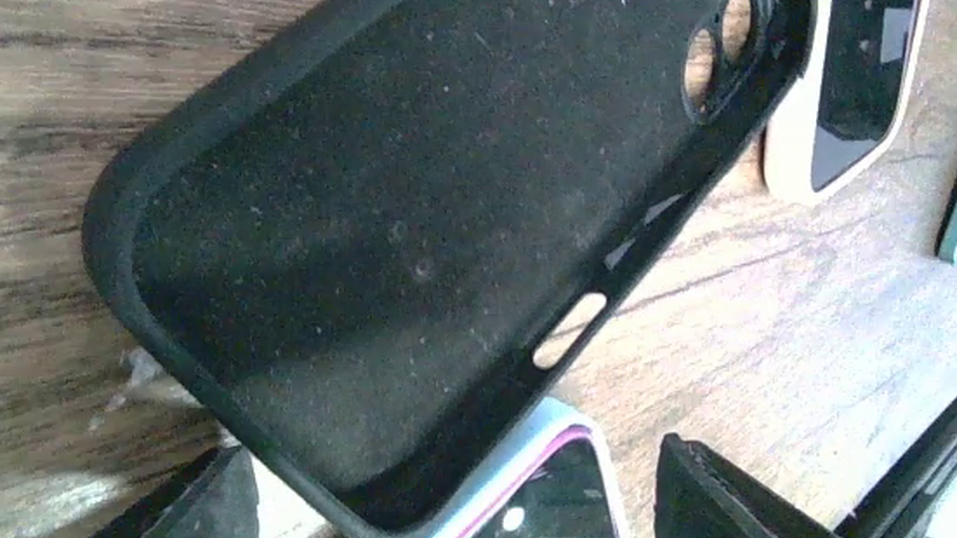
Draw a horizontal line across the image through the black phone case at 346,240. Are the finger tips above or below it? The finger tips appear below the black phone case at 346,240 in the image.
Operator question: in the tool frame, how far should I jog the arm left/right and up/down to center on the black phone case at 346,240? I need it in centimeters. Move 1.5 centimeters to the left and 3.2 centimeters up.
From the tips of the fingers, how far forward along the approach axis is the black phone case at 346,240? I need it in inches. The black phone case at 346,240: 0.5 inches.
